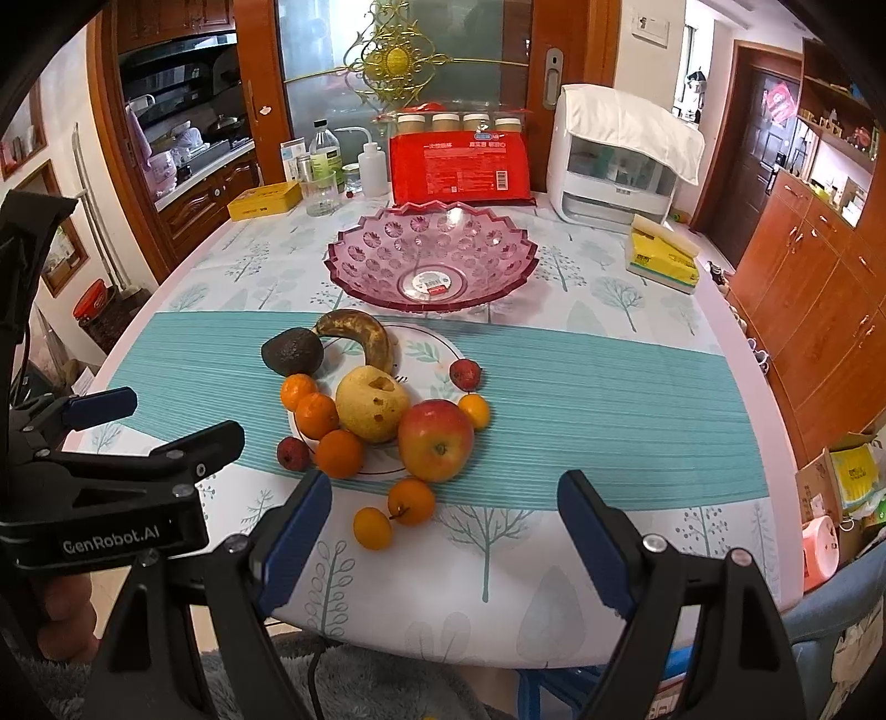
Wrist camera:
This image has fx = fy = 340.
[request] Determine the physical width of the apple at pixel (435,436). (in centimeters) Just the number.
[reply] 6.0
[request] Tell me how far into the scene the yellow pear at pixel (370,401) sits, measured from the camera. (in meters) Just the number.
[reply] 0.278
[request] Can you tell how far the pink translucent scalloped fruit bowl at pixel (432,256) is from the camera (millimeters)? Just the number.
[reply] 497
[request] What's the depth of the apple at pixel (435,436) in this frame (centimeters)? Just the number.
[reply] 26.1
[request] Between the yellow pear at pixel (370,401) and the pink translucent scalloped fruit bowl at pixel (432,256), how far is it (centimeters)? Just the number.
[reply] 30.7
